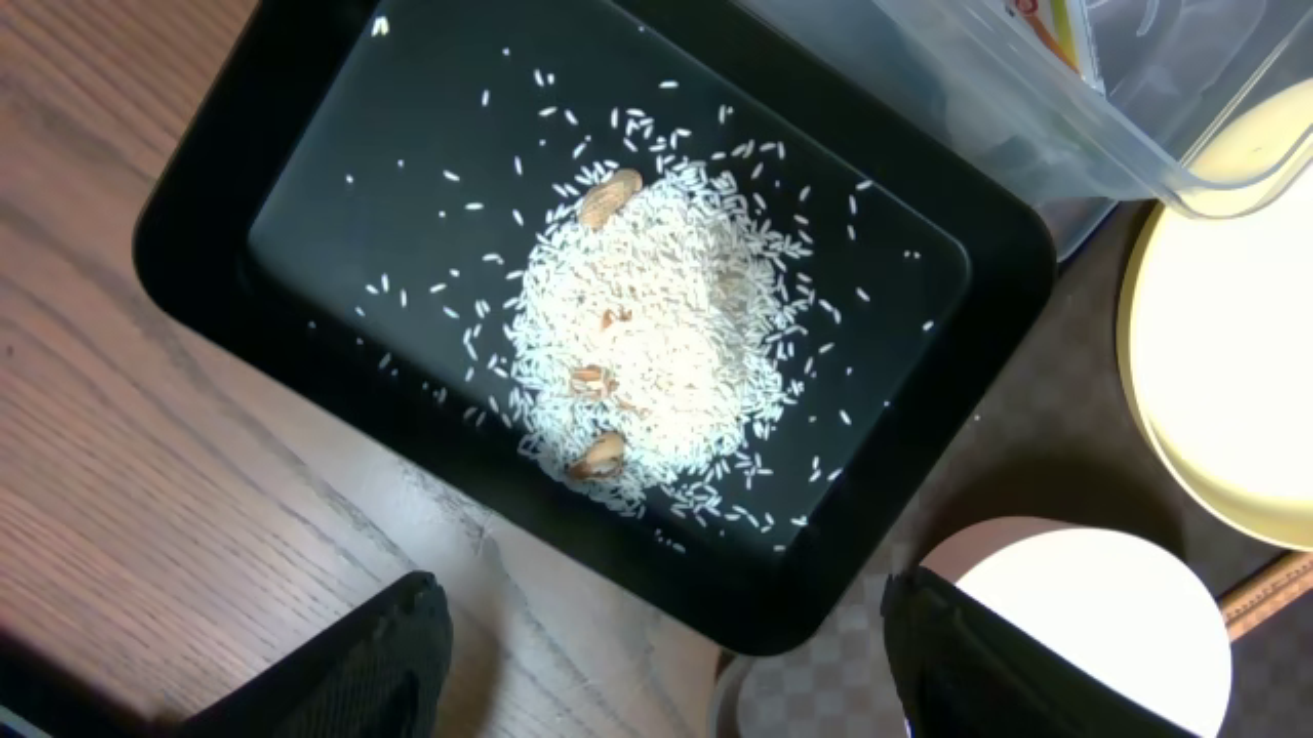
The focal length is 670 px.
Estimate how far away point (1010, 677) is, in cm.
6.1
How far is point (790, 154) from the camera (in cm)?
25.7
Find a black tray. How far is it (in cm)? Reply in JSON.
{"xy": [261, 255], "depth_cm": 25.5}
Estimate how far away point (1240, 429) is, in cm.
27.3
